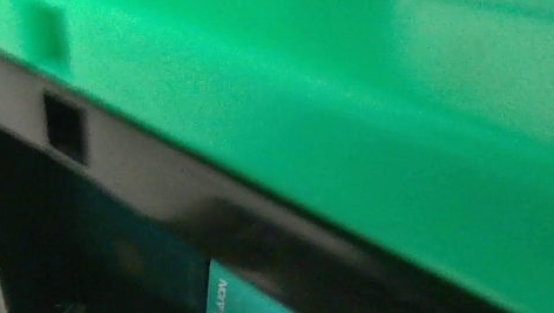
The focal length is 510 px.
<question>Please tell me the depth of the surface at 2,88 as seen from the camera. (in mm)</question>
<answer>58 millimeters.</answer>
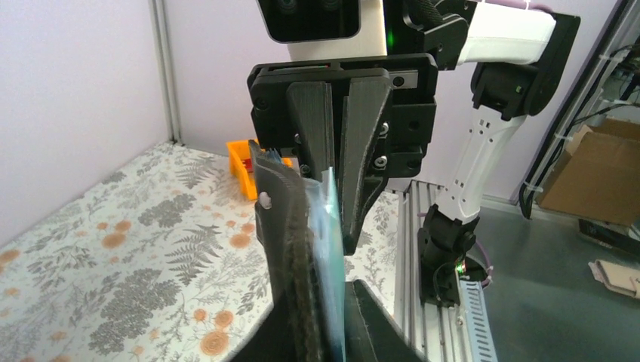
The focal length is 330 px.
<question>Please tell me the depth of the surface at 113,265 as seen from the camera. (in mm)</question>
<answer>577 millimeters.</answer>
